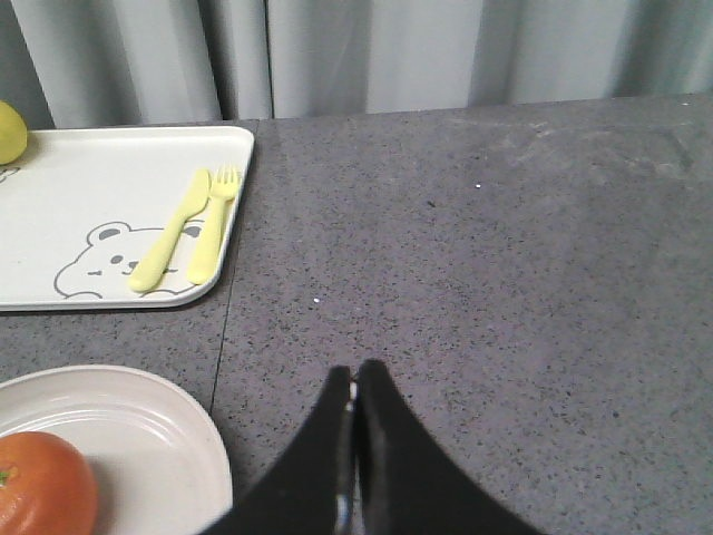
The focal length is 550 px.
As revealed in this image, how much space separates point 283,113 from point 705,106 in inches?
18.97

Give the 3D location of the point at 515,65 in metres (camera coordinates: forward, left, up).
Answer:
(0.654, -0.192, 0.224)

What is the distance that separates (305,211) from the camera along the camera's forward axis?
49.0cm

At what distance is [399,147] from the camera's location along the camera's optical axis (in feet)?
1.886

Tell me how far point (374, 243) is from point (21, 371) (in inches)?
10.41

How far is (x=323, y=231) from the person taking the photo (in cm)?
46.6

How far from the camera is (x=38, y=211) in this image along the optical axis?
19.47 inches

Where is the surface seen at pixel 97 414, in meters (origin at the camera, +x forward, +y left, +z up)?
(0.323, 0.149, -0.093)

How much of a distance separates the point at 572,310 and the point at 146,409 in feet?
0.934

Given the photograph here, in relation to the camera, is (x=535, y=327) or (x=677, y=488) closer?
(x=677, y=488)

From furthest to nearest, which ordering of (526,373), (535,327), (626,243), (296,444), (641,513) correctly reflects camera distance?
(626,243)
(535,327)
(526,373)
(641,513)
(296,444)

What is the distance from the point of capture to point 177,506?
0.285 metres

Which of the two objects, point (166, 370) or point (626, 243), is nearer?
point (166, 370)

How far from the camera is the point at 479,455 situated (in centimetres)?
30.2

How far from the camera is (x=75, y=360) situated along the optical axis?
0.366m

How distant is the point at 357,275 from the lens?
421mm

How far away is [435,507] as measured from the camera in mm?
65

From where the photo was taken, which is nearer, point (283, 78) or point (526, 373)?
point (526, 373)

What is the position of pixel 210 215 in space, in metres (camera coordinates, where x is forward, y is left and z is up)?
(0.466, 0.121, 0.033)

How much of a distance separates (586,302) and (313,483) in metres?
0.362

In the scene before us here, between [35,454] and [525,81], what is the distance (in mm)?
620

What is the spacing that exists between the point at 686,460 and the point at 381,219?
27.7 cm

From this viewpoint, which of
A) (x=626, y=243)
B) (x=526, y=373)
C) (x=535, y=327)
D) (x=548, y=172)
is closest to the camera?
(x=526, y=373)
